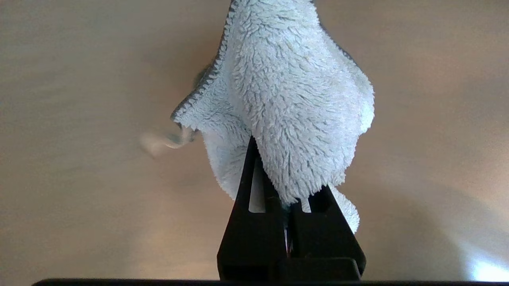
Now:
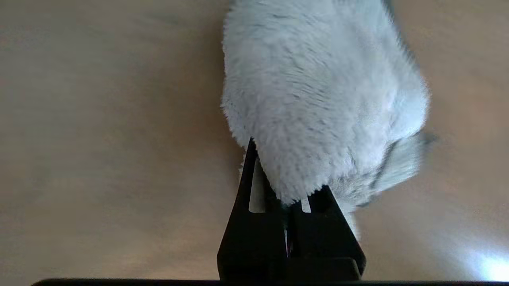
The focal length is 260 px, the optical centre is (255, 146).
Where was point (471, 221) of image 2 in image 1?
[435, 154]
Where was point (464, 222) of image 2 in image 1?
[430, 154]
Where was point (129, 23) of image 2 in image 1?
out of view
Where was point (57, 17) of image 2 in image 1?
out of view
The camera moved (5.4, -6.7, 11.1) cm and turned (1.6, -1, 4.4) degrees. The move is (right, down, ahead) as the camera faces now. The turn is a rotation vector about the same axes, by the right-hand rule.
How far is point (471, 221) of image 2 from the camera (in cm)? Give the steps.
In image 1: (435, 154)
Lens distortion: small
Without the rotation = (435, 154) rotated by (-1.6, 1, -4.4) degrees = (442, 147)
Disparity in y = 147 - 221 = -74 px
Pixels from centre = 147 - 146 = 1 px
Depth = (focal length * move down - pixels from centre * move ahead) / disparity = (260 * (-6.7) - 1 * 11.1) / (-74) = (-1742 - 11.1) / (-74) = -1753.1 / (-74) = 23.7 cm
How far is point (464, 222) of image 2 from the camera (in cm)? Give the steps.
In image 1: (430, 154)
Lens distortion: small
Without the rotation = (430, 154) rotated by (-1.6, 1, -4.4) degrees = (437, 148)
Disparity in y = 148 - 222 = -74 px
Pixels from centre = 148 - 146 = 2 px
Depth = (focal length * move down - pixels from centre * move ahead) / disparity = (260 * (-6.7) - 2 * 11.1) / (-74) = (-1742 - 22.2) / (-74) = -1764.2 / (-74) = 23.8 cm
